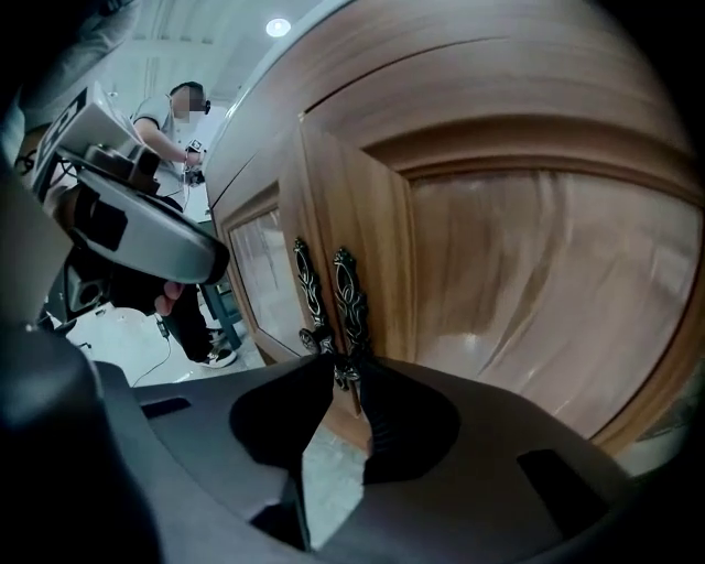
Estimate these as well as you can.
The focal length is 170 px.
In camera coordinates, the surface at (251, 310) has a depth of 29.0 centimeters.
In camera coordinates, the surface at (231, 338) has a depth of 83.8 centimeters.
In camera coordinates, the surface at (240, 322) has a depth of 113.2 centimeters.
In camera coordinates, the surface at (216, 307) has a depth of 79.3 centimeters.
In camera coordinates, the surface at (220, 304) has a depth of 81.1 centimeters.
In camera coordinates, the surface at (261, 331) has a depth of 28.4 centimeters.
